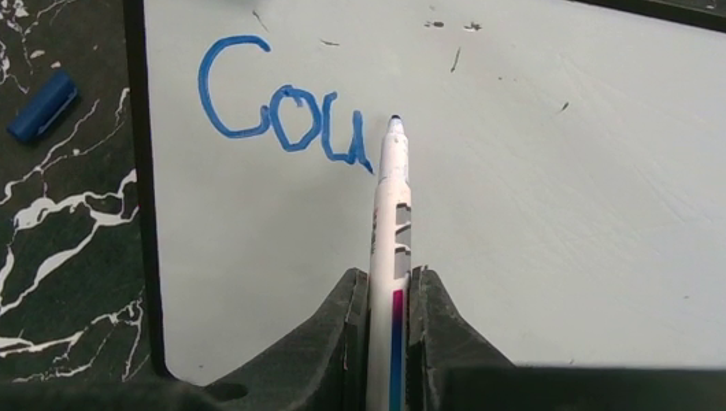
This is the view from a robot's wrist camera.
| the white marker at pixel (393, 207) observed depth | 15.4 centimetres |
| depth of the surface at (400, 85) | 19.5 centimetres |
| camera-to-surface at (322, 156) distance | 21.3 centimetres |
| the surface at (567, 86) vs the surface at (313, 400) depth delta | 12.2 centimetres |
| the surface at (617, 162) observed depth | 20.8 centimetres |
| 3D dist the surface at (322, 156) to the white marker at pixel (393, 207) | 6.5 centimetres |
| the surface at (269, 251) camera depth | 23.9 centimetres |
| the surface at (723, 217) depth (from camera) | 21.9 centimetres |
